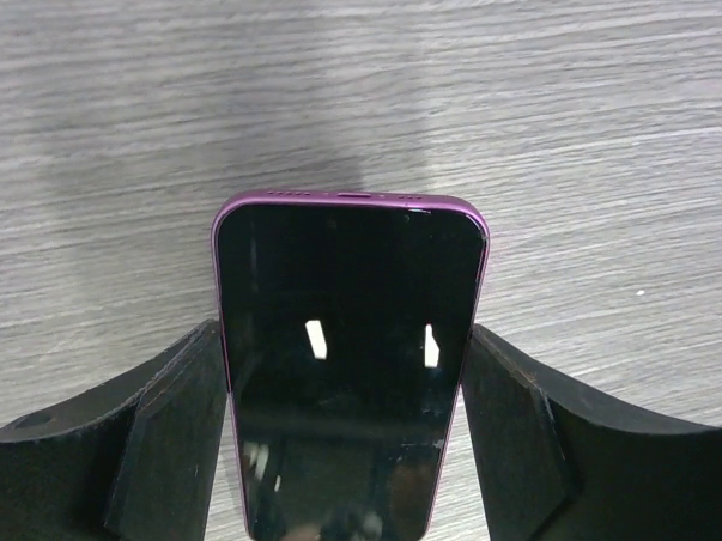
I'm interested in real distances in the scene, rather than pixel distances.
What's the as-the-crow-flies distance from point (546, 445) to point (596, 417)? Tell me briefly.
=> The distance separating point (546, 445) and point (596, 417) is roughly 12 mm.
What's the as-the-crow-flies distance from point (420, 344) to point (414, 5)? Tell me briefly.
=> The distance separating point (420, 344) and point (414, 5) is roughly 115 mm.
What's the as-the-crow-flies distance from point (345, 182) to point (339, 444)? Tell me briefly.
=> The distance separating point (345, 182) and point (339, 444) is roughly 89 mm.
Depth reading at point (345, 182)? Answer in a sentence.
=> The estimated depth of point (345, 182) from the camera is 168 mm.
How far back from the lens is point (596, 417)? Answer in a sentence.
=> From the viewpoint of this photo, point (596, 417) is 74 mm away.
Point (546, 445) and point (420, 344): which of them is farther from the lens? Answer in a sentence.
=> Of point (546, 445) and point (420, 344), the one sitting further away is point (420, 344).
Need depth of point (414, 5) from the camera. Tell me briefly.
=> The depth of point (414, 5) is 161 mm.
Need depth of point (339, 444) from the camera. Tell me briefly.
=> Measured from the camera, point (339, 444) is 148 mm away.
